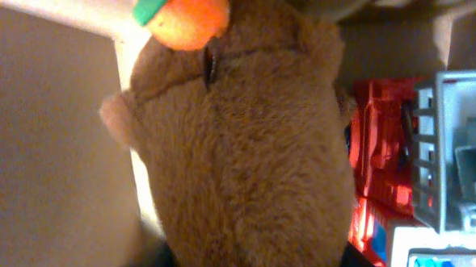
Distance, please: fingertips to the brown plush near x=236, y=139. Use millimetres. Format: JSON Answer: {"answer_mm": 48}
